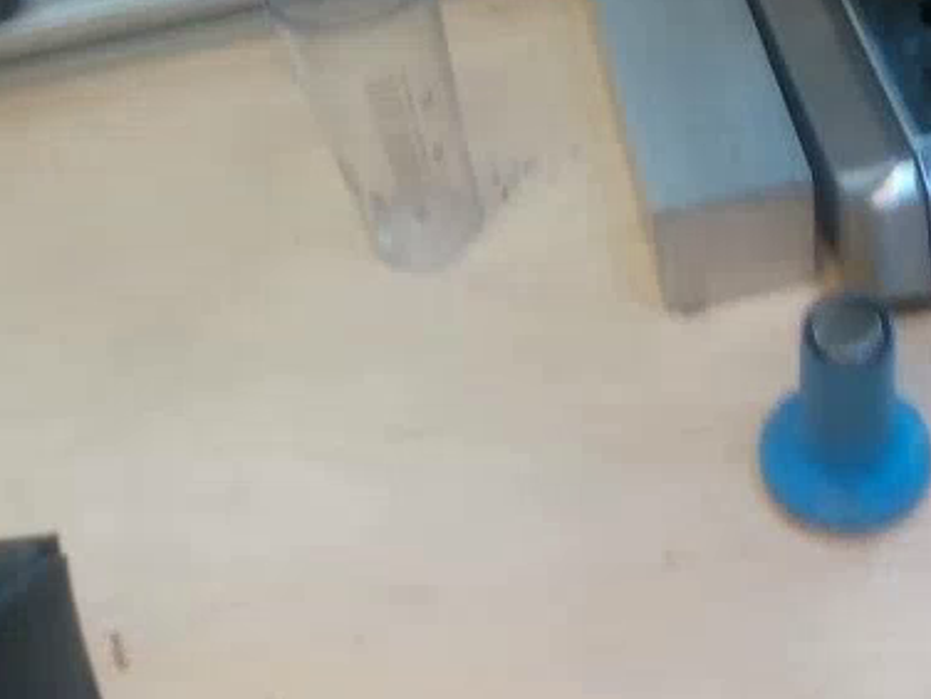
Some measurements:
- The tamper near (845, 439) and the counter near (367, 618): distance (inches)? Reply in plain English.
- Estimated: 5.8 inches.
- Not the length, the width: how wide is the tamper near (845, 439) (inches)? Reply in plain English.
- 1.7 inches, roughly.
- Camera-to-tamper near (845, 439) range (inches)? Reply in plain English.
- Estimated at 16.3 inches.
